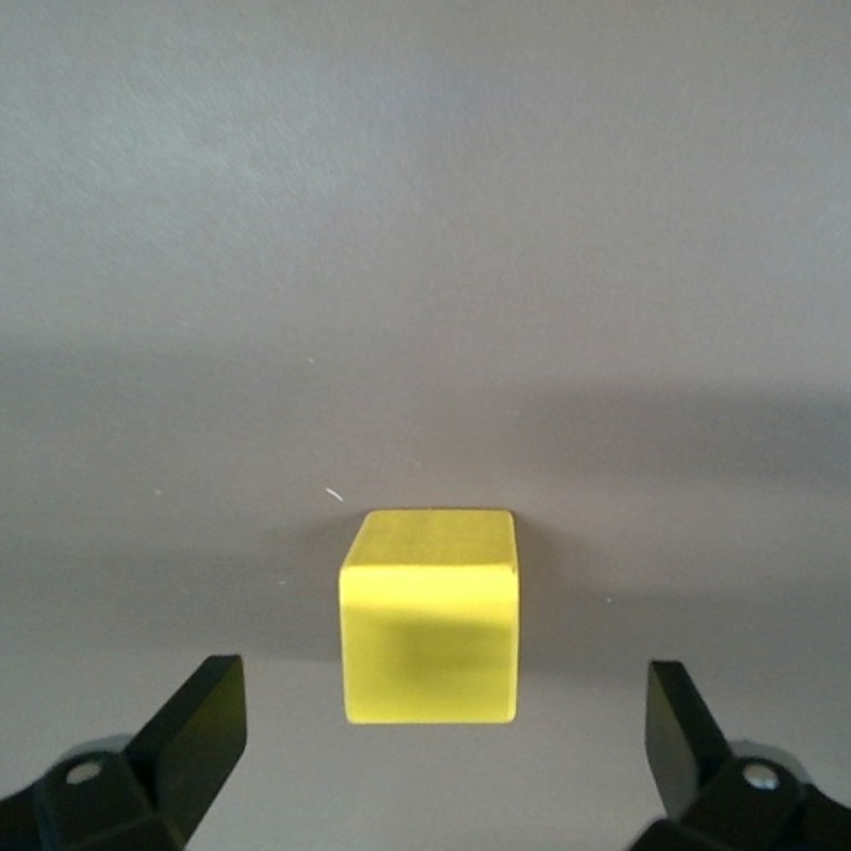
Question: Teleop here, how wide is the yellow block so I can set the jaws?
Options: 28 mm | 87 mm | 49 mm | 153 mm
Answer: 49 mm

